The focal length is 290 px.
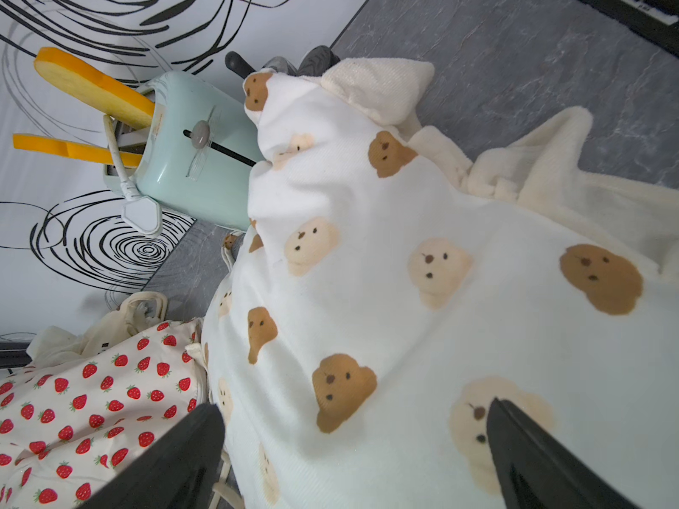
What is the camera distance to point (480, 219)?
166mm

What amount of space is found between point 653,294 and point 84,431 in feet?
1.882

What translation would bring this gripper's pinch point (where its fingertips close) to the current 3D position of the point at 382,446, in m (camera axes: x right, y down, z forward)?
(0.014, 0.031, 0.034)

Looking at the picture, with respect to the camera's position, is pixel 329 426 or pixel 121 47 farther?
pixel 121 47

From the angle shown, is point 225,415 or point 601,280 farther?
point 225,415

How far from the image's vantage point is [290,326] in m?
0.181

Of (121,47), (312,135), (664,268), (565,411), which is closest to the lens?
(565,411)

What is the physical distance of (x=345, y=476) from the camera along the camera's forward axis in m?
0.133

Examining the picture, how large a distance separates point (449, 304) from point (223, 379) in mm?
193

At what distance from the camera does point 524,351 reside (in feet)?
0.389

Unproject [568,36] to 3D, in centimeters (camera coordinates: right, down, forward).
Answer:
(18.4, -16.3, 21.7)

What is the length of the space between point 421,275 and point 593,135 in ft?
0.557

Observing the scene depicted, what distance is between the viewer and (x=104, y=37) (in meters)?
0.363

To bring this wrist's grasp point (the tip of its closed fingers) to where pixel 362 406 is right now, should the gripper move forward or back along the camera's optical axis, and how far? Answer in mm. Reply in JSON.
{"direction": "forward", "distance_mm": 50}

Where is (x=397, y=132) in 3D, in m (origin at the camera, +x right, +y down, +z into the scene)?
(0.045, -0.086, 0.212)

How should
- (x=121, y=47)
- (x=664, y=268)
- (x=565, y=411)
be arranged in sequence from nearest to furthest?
1. (x=565, y=411)
2. (x=664, y=268)
3. (x=121, y=47)

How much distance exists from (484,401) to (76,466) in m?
0.488

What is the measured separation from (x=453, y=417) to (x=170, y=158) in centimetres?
29.5

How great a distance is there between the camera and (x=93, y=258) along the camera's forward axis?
2.065 ft

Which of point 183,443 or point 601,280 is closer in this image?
point 183,443

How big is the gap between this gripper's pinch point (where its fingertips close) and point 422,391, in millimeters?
49

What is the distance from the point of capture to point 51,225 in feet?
1.783

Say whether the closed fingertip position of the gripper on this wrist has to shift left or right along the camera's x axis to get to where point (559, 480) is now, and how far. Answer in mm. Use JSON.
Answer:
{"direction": "right", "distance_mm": 43}

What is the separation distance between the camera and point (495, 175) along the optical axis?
0.186 meters

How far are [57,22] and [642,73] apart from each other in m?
0.569

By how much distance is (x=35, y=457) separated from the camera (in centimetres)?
37.0

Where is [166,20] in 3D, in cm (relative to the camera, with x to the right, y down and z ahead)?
(-21.3, -27.1, 36.5)
